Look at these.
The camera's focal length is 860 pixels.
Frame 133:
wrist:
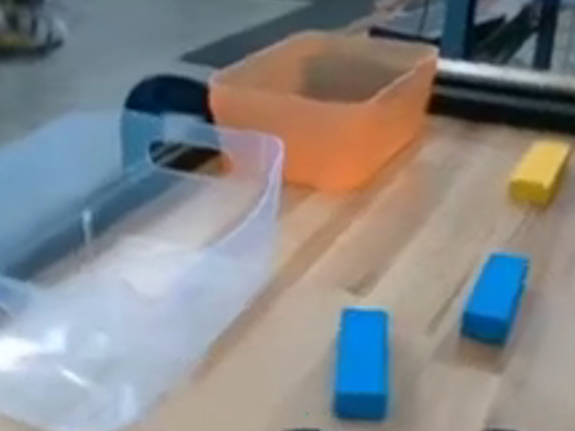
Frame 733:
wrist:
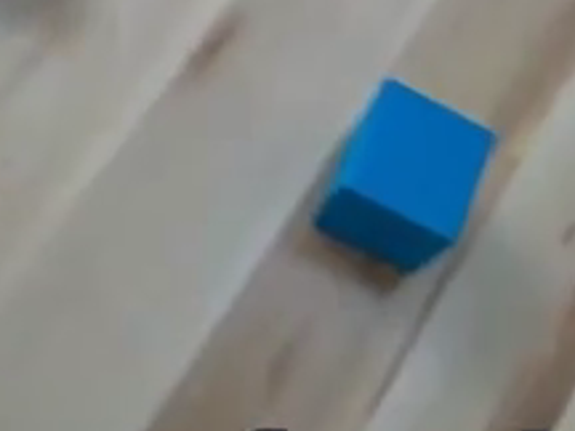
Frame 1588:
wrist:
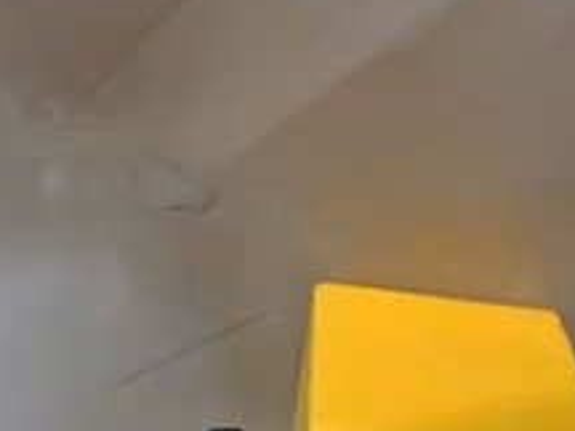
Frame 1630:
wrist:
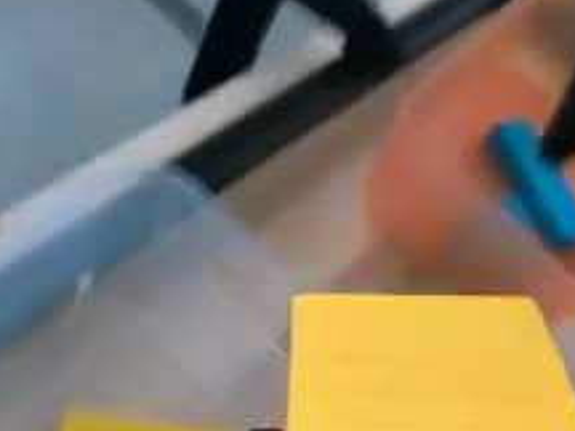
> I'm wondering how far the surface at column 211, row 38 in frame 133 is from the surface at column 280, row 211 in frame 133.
391.3 cm.
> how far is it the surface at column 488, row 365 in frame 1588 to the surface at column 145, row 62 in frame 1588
4.9 cm.
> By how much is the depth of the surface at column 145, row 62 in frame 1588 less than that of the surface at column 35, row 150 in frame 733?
11.8 cm.
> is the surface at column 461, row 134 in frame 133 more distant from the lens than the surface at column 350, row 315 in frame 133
Yes.
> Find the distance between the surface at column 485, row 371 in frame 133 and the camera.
42.5 cm.
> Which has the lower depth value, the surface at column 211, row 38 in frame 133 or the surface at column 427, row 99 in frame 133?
The surface at column 427, row 99 in frame 133.
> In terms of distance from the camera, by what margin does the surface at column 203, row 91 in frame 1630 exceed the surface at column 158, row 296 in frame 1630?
17.4 cm.
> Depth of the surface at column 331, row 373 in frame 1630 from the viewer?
9.0 cm.
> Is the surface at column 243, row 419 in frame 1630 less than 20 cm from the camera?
No.
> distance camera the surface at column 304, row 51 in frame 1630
46.9 cm.
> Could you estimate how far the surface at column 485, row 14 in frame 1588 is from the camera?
9.1 cm.
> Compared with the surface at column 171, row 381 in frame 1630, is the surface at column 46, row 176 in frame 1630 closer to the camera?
No.
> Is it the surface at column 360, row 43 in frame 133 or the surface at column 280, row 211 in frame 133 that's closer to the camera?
The surface at column 280, row 211 in frame 133.
